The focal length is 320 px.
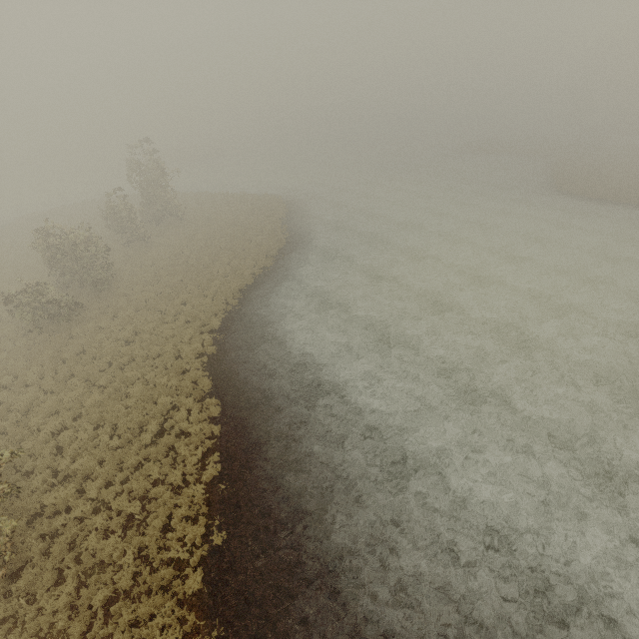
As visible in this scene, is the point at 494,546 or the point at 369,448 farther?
the point at 369,448

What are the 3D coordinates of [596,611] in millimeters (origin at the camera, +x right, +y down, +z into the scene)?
(7432, 7834, 8570)

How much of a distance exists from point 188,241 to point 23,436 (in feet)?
67.3

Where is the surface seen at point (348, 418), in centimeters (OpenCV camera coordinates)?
(127, 427, 1374)

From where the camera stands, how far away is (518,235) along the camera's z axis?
97.9ft

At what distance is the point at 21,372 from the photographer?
16.4m

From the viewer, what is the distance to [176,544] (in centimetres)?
996

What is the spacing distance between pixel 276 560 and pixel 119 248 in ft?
94.8

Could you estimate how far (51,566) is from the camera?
9211 mm

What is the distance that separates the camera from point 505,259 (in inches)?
1026

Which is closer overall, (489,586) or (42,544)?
(489,586)

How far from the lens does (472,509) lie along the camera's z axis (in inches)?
422

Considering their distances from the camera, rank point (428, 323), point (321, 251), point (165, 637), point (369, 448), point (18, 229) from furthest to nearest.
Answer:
point (18, 229), point (321, 251), point (428, 323), point (369, 448), point (165, 637)

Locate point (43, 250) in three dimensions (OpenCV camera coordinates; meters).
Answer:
(-17.71, -4.45, 20.50)

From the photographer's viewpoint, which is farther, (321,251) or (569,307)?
(321,251)

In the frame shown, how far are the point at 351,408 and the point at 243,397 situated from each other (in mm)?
5019

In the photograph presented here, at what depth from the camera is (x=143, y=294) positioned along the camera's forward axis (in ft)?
71.5

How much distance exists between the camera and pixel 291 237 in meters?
30.5

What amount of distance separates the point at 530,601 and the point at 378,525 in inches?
170

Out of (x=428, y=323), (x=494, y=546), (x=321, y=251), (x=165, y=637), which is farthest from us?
(x=321, y=251)
